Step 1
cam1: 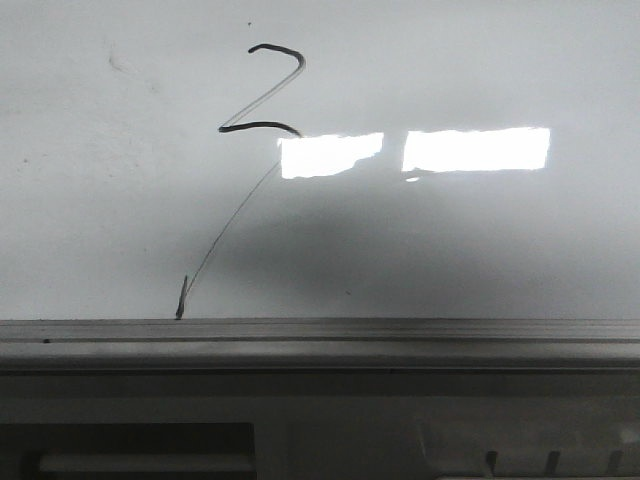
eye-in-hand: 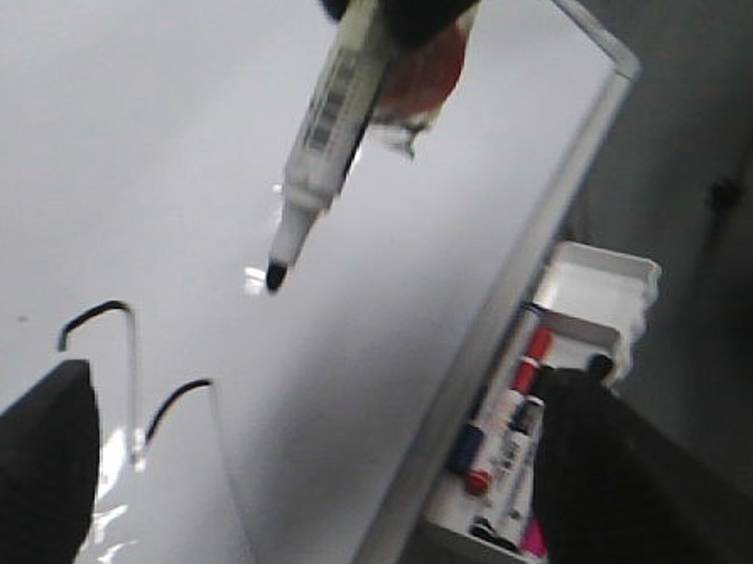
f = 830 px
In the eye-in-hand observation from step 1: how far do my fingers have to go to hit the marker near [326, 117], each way right: 0.3 centimetres, up: 2.2 centimetres, forward: 7.8 centimetres
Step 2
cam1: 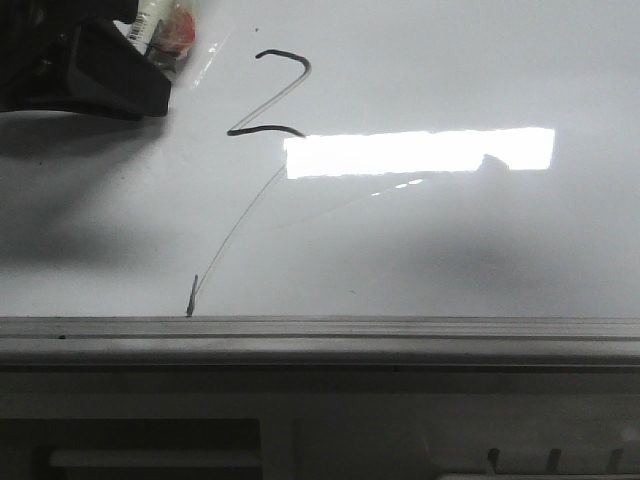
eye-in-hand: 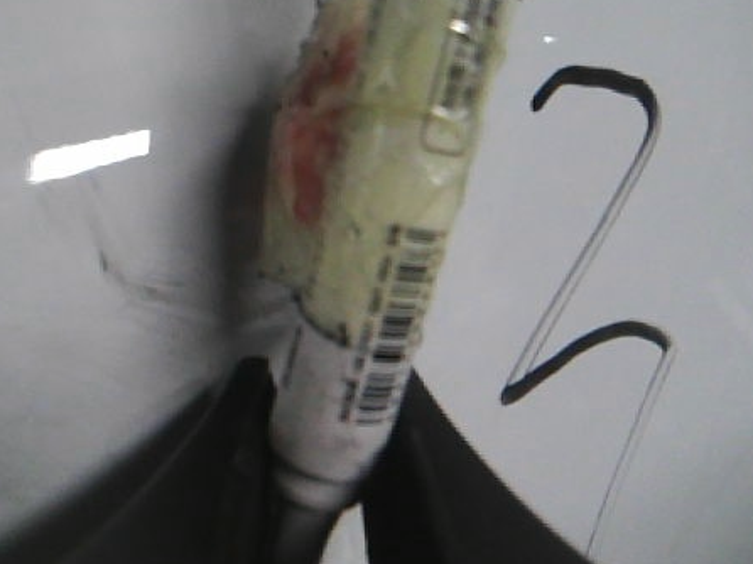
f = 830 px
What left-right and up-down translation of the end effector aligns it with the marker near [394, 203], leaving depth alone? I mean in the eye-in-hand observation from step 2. right: 0.7 centimetres, up: 4.2 centimetres
